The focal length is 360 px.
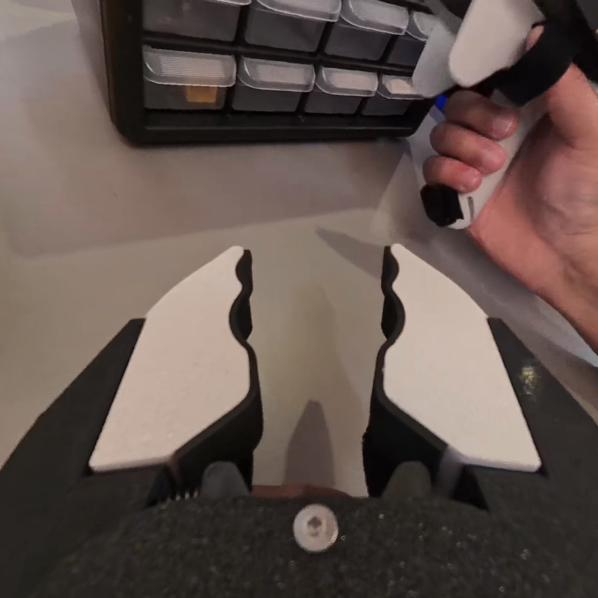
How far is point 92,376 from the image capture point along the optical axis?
8.0cm

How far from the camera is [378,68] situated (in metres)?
0.270

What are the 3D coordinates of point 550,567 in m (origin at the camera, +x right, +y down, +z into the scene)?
(0.032, 0.033, 0.046)

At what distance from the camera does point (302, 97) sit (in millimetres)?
269

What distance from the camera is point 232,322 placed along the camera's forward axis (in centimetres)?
9.2

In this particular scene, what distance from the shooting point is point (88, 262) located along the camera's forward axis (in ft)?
0.617

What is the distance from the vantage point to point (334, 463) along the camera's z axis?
0.568ft

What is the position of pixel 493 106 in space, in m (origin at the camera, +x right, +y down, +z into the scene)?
(0.112, -0.111, 0.194)

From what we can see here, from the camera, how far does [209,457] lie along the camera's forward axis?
0.228ft

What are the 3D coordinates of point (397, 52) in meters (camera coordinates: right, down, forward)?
(0.078, -0.193, 0.267)

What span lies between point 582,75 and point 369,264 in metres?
0.154

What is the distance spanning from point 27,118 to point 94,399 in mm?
231

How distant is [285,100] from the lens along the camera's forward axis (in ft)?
0.871

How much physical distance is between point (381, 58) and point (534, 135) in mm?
132

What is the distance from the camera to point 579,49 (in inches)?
6.39
